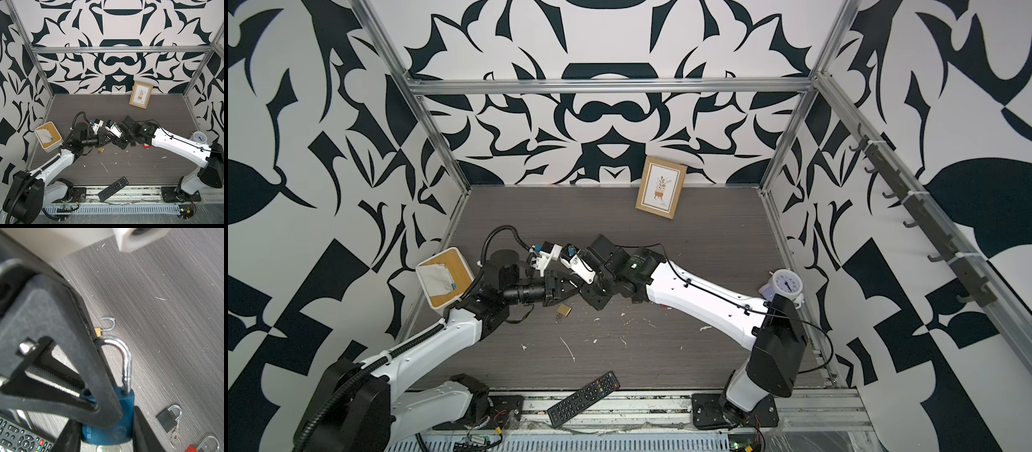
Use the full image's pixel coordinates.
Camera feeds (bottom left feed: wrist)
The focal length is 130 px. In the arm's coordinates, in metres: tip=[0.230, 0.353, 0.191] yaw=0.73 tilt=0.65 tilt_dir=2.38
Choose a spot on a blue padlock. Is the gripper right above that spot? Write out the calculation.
Blue padlock: at (107, 436)
Where the gripper would land: (105, 413)
Gap right in the picture ≈ 0.002 m
Gap up in the picture ≈ -0.008 m
Picture right, in the arm's axes = (cos(yaw), sin(yaw)) = (cos(0.73), sin(0.73)) = (0.745, 0.667)
Picture up, in the arm's axes = (-sin(yaw), cos(yaw)) = (-0.667, 0.745)
Move = gap right × picture right + gap up × picture up = 0.002 × (0.745, 0.667) + (-0.008) × (-0.667, 0.745) = (0.007, -0.005) m
Target = tip + move = (0.230, 0.353) + (0.007, -0.005) = (0.237, 0.348) m
Length of the move = √(0.007² + (-0.005)²) = 0.009 m
Lined up (within 0.02 m)? 0.009 < 0.02, so yes
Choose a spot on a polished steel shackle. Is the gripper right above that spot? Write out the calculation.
Polished steel shackle: at (126, 361)
Where the gripper would land: (105, 413)
Gap right in the picture ≈ 0.015 m
Gap up in the picture ≈ 0.035 m
Picture right, in the arm's axes = (cos(yaw), sin(yaw)) = (cos(0.73), sin(0.73)) = (0.745, 0.667)
Picture up, in the arm's axes = (-sin(yaw), cos(yaw)) = (-0.667, 0.745)
Move = gap right × picture right + gap up × picture up = 0.015 × (0.745, 0.667) + 0.035 × (-0.667, 0.745) = (-0.012, 0.036) m
Target = tip + move = (0.230, 0.353) + (-0.012, 0.036) = (0.218, 0.389) m
Length of the move = √((-0.012)² + 0.036²) = 0.038 m
Lined up (within 0.02 m)? 0.038 ≥ 0.02, so no
